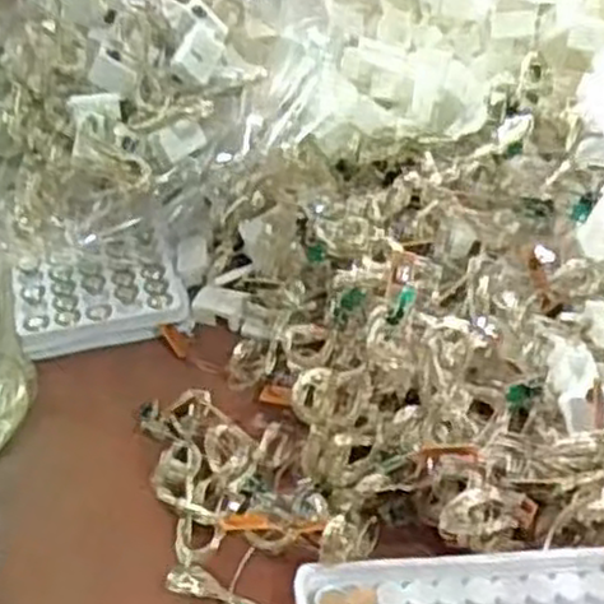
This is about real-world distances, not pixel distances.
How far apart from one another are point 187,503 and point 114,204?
200mm

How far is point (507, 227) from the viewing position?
1.562 feet

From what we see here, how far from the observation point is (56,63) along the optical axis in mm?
529

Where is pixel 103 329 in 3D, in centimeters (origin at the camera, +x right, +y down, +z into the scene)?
(-10.4, 1.5, 47.7)

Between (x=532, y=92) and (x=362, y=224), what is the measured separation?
153 mm

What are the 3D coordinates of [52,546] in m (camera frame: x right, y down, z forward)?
(-0.110, 0.107, 0.386)

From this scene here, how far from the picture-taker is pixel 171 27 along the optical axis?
531mm

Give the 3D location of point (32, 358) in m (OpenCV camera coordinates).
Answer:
(-0.138, 0.030, 0.463)

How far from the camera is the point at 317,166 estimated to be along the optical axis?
526 millimetres

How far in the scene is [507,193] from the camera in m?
0.49

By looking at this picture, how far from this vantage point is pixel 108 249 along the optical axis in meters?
0.51

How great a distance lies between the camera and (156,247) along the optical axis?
0.52m

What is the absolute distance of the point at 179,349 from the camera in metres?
0.47

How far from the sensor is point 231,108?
1.718 feet
